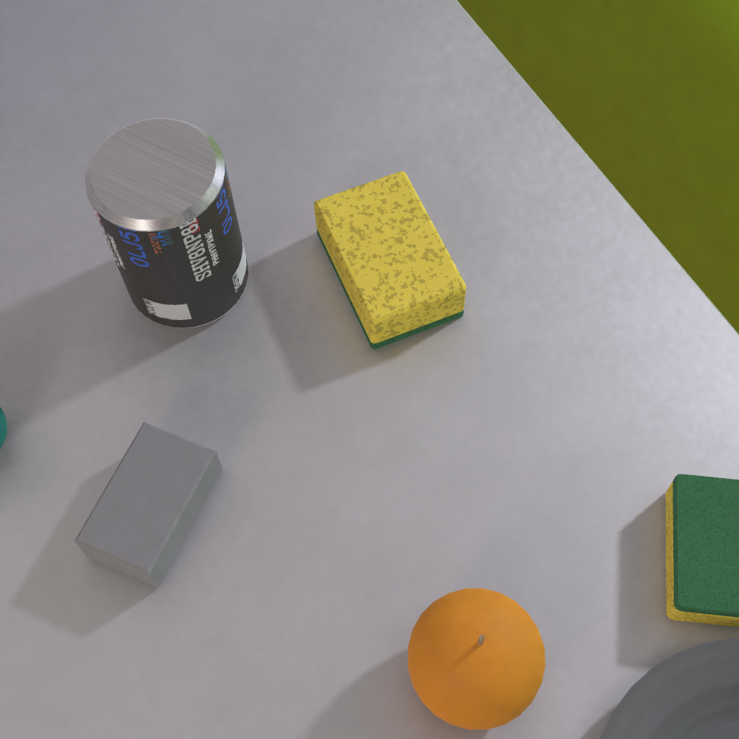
> Need to know the nearer one: the can at (169, 220) or the point at (171, 362).
can at (169, 220)
> Need depth of the sponge at (389, 259) from the camera. In centimeters, please. Round it. Digits only.
63
> Assess if the point at (709, 652) is at a larger distance from the camera than the point at (377, 233).
No
> From the camera, how far is the block at (150, 504) (centimeters)? Round it. Digits only.
57
> Please tell me the depth of the point at (50, 672) as seen from the camera. In centimeters, please. Round it. Digits only.
56
> Find the distance between the point at (709, 652) and the sponge at (389, 259). In centimeters, please. Round it. Digits only.
27
> please estimate depth for the point at (427, 666)
In centimeters, please. Round it. Digits only.
51
> Between the can at (169, 220) and the block at (150, 504), how far is it (centimeters)? Round it. Digits only.
15
